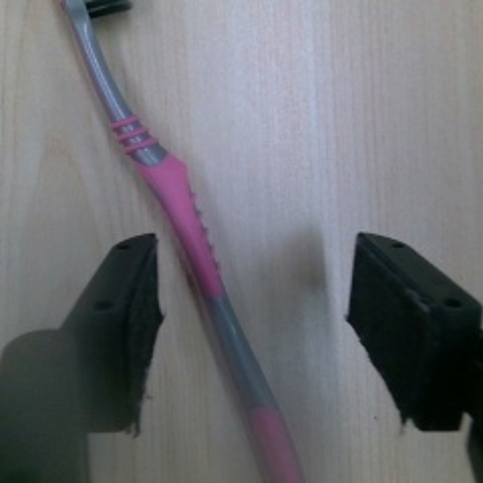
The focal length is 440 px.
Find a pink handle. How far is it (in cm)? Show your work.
Location: (166, 176)
Opposite edges: (159, 163), (223, 284)
Apparent size = sqrt((223 - 159)^2 + (284 - 163)^2) = 137 px
Actual size ≈ 3.7 cm
Distance = focal length * actual size / apparent size = 440 * 3.7 / 137 = 11.9 cm
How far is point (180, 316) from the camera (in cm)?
12.3
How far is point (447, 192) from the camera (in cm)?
12.9
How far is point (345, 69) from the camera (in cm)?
12.4
